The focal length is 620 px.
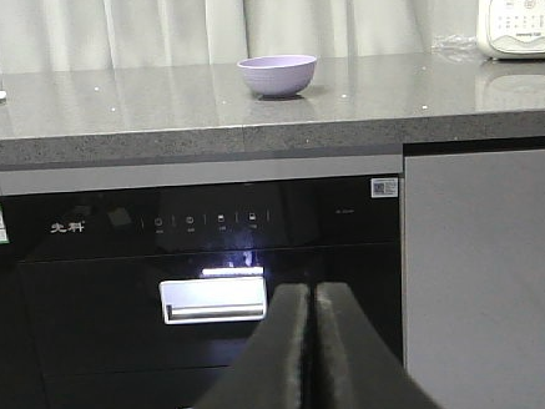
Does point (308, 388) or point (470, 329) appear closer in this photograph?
point (308, 388)

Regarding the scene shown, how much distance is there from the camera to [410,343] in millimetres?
996

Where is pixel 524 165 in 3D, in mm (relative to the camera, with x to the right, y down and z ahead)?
(361, -56, 868)

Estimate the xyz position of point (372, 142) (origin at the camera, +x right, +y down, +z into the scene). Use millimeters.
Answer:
(140, -87, 859)

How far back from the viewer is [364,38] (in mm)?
1440

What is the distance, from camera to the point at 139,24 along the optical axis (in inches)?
57.64

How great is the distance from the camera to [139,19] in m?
1.46

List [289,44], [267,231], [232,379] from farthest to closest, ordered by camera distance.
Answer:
[289,44] → [267,231] → [232,379]

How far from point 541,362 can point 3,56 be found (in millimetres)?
1335

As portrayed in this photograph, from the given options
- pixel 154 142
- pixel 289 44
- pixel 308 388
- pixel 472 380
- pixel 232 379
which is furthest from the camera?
pixel 289 44

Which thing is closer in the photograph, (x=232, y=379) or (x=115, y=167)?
(x=232, y=379)

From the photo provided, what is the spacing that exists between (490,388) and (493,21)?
675 mm

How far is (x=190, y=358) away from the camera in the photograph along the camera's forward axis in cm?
103.3

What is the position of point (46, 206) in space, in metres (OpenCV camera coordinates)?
(-0.332, 0.002, 0.948)

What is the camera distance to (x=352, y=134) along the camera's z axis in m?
0.86

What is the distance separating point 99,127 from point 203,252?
0.787 ft

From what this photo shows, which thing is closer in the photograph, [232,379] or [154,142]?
[232,379]

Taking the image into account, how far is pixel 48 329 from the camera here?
1.03 meters

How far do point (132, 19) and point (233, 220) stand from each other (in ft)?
2.43

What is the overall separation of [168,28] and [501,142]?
0.88 meters

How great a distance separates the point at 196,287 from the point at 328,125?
0.34 m

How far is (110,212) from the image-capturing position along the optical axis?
0.94 m

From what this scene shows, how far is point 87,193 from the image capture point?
0.94 metres
